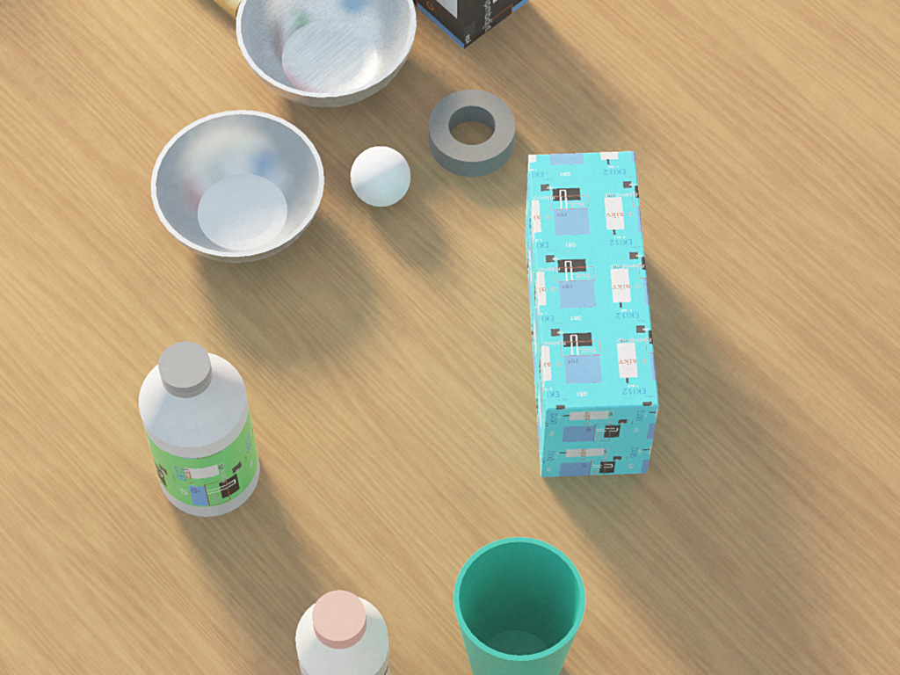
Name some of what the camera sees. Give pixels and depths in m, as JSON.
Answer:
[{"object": "cup", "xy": [518, 607], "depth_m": 1.323}, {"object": "ball", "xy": [381, 177], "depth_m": 1.464}]

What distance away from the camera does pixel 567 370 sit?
1328mm

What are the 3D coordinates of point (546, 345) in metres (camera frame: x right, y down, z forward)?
(0.058, 0.005, 1.336)

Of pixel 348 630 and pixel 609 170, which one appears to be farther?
pixel 609 170

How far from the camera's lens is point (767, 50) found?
155.5cm

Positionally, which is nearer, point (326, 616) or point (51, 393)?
point (326, 616)

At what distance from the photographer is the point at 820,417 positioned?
1.420m

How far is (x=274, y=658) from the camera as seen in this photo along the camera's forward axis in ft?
4.411

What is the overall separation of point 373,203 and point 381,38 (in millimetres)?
140

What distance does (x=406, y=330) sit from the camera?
4.760 ft

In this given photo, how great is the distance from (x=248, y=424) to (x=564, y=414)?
189mm

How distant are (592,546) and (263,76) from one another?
1.272 feet

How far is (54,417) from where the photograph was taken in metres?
1.422

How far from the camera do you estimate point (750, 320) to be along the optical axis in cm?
145.3

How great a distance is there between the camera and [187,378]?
1273 millimetres

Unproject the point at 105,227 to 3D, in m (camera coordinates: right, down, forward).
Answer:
(-0.230, -0.074, 1.489)

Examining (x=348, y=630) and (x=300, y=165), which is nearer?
(x=348, y=630)

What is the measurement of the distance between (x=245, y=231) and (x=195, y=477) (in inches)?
8.37
